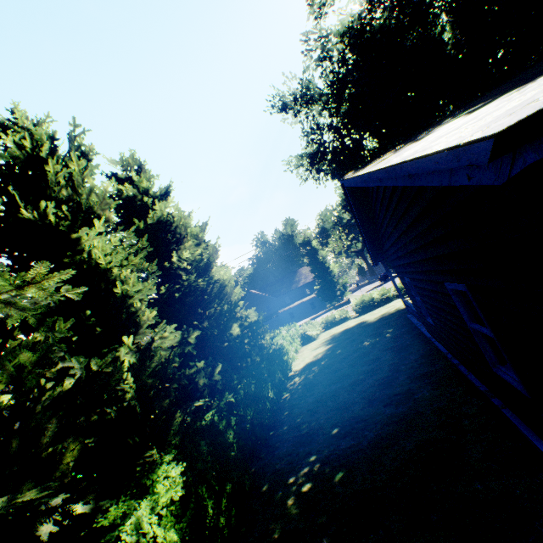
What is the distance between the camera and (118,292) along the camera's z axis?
753 cm

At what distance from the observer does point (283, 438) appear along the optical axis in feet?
26.4

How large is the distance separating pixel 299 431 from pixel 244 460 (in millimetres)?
1752

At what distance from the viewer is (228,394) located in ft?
29.9

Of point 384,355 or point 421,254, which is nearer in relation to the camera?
point 421,254

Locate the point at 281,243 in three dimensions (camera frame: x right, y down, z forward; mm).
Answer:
(2790, -8126, 77625)

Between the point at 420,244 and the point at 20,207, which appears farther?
the point at 20,207

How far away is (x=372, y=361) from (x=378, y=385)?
268 cm

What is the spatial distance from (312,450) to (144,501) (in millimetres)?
4025

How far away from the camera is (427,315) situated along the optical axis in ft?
29.8

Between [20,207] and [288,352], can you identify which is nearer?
[20,207]

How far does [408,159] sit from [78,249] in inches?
326

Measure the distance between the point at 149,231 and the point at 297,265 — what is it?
2692 inches

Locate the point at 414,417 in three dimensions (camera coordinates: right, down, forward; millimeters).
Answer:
(3235, 3293, 6145)

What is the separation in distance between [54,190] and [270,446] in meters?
9.49

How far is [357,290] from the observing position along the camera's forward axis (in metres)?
72.3

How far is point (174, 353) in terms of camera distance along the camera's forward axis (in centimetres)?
643

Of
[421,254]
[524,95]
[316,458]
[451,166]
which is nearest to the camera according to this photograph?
[451,166]

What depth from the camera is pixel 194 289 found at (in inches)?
464

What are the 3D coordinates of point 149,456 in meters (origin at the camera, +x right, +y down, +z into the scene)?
(-2.64, 4.02, 5.89)

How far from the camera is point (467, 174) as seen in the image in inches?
46.6

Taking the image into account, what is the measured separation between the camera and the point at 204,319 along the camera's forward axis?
42.1 ft

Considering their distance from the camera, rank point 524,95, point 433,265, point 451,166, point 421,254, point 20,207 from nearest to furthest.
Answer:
point 451,166
point 524,95
point 433,265
point 421,254
point 20,207
